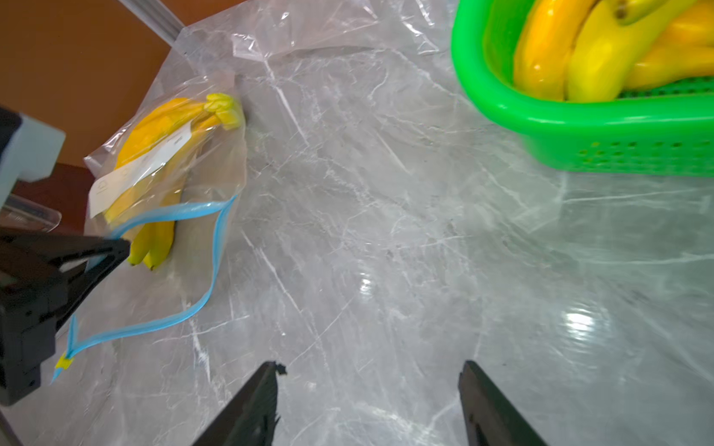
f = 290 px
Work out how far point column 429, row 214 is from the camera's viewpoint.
Approximately 8.9 inches.
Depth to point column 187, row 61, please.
Approximately 22.9 inches.
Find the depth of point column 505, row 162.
Approximately 8.3 inches.
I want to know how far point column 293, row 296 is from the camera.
Approximately 10.2 inches.
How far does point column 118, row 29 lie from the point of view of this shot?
Approximately 23.9 inches.
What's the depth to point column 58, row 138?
Approximately 6.8 inches.
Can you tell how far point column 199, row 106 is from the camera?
Approximately 15.0 inches.
